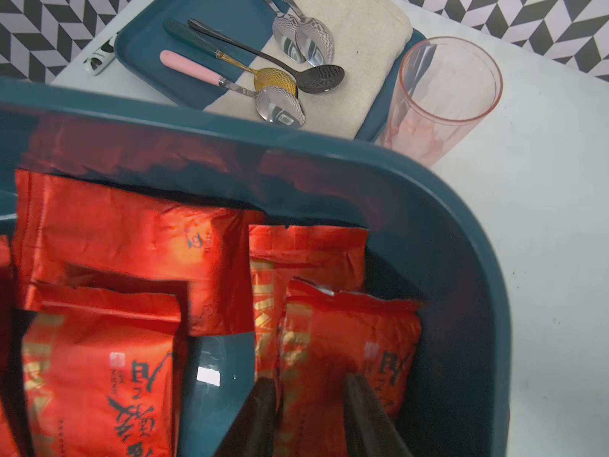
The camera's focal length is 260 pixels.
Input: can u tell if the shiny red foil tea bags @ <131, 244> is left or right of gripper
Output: That's left.
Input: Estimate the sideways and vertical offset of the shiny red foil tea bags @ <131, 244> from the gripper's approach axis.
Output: You'd move 6.5 cm left and 3.7 cm up.
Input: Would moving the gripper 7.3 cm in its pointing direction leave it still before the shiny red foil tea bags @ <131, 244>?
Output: No
